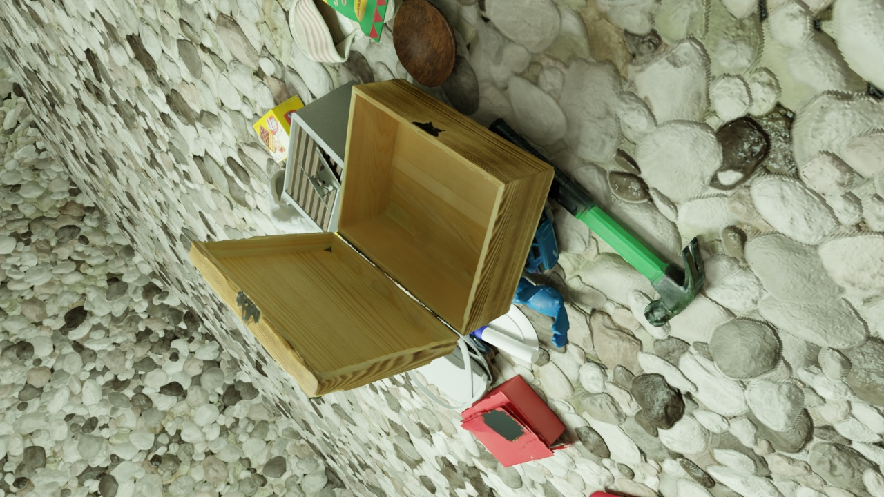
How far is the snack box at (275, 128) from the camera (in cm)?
114.5
